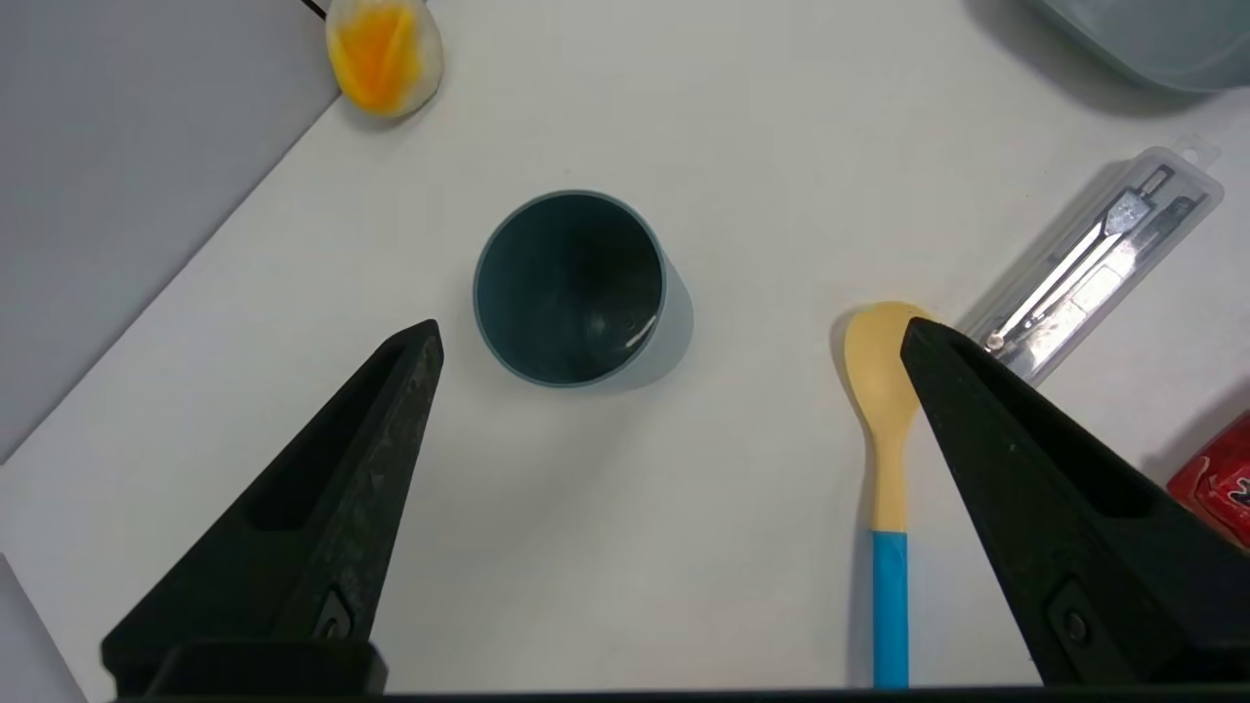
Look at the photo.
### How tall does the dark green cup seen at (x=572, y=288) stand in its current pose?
Roughly 103 millimetres

